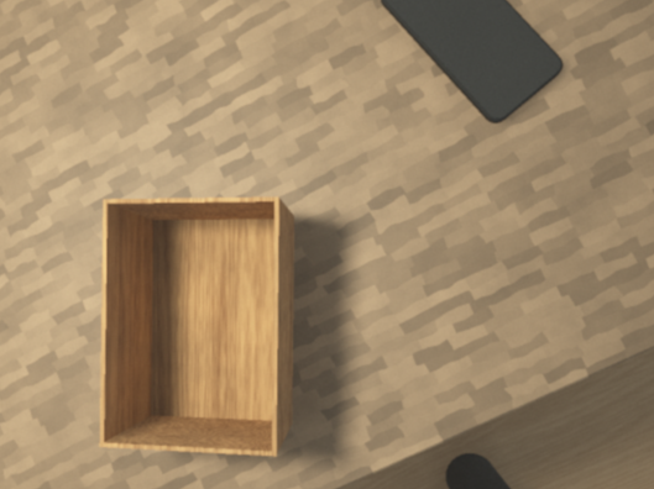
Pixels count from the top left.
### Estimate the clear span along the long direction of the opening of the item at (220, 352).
16.3 centimeters

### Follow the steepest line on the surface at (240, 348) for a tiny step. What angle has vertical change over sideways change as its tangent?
0°

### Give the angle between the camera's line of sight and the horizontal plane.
84°

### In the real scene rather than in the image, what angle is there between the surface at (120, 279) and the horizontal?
90°

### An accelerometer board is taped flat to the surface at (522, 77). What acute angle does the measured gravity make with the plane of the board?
90°

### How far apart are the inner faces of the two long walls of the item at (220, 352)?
11.5 centimeters

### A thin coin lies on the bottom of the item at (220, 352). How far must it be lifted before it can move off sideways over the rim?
9.0 centimeters

